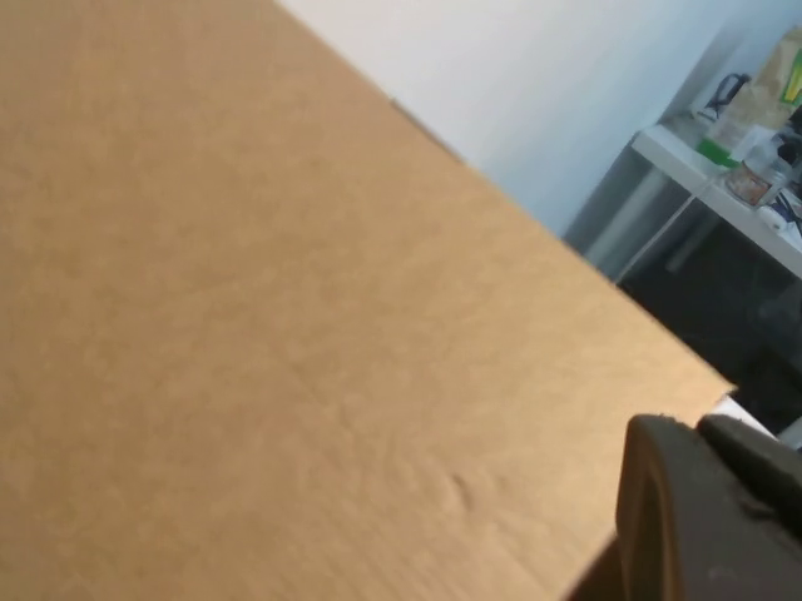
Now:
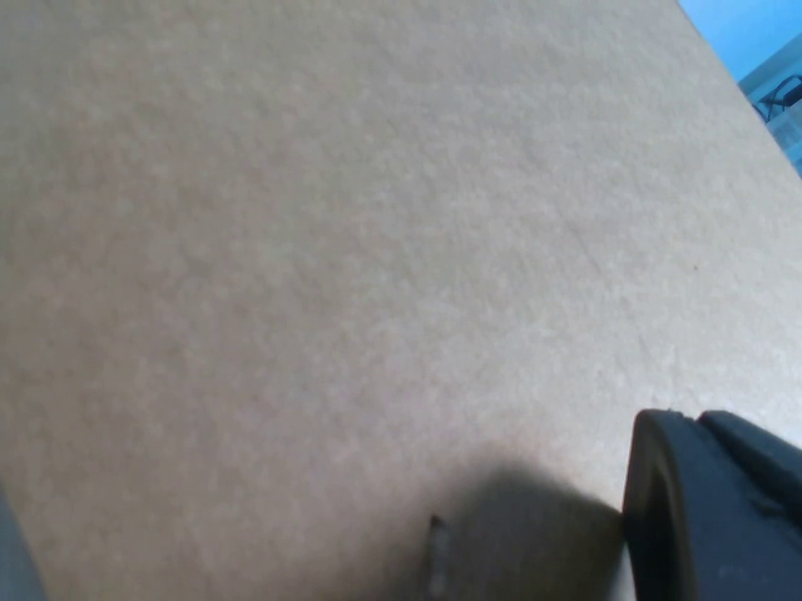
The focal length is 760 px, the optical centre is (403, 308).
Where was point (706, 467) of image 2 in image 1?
on the gripper
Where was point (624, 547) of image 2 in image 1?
on the gripper
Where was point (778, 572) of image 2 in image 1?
on the gripper
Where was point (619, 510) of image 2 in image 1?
on the gripper
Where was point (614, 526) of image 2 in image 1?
on the gripper
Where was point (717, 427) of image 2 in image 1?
on the gripper
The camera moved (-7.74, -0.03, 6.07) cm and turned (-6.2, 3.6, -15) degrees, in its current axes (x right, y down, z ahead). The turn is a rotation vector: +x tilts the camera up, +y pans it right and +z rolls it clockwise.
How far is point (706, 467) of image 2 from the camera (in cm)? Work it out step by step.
Same point in image 1: it moves with the camera, so can't triangulate
Depth: about 9.6 cm
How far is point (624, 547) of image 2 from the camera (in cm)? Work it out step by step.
Same point in image 1: it moves with the camera, so can't triangulate
Depth: about 11.2 cm
